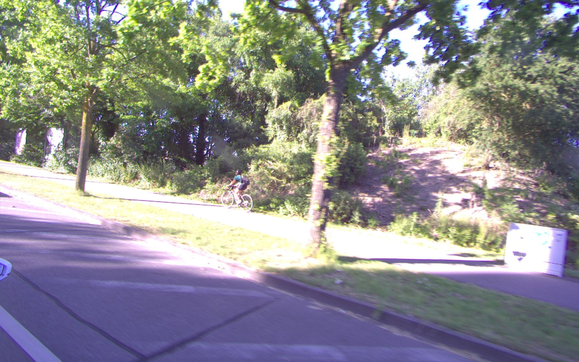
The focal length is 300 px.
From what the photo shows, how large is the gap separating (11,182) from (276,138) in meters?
14.8

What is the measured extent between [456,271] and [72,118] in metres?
18.7

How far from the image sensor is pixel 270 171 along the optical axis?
1541cm

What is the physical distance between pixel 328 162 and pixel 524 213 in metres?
10.8

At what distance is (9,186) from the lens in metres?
11.5

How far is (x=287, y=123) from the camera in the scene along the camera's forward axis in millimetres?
17971

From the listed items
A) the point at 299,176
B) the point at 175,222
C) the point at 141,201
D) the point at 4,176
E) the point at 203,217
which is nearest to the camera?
the point at 175,222

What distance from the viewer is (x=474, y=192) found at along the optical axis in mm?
13170

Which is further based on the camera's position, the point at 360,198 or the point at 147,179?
the point at 147,179

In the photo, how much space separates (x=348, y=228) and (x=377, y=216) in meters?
2.30

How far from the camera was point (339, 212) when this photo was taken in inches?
460

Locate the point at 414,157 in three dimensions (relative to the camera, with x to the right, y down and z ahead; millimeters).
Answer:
(7080, -1728, 17030)

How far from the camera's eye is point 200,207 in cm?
1196

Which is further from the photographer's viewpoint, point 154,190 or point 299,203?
point 154,190

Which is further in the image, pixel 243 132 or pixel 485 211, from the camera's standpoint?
pixel 243 132

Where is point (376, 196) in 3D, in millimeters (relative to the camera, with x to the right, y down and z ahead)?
(4060, 356, 14115)

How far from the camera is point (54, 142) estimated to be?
27.5m

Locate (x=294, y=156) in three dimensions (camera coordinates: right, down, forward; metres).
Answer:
(0.23, -1.87, 17.45)

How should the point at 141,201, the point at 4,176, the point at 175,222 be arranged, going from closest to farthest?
the point at 175,222 < the point at 141,201 < the point at 4,176

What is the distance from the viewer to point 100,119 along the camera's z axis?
25907mm

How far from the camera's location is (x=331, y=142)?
5833mm

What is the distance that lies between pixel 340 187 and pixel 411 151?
231 inches

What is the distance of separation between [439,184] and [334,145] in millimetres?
10674
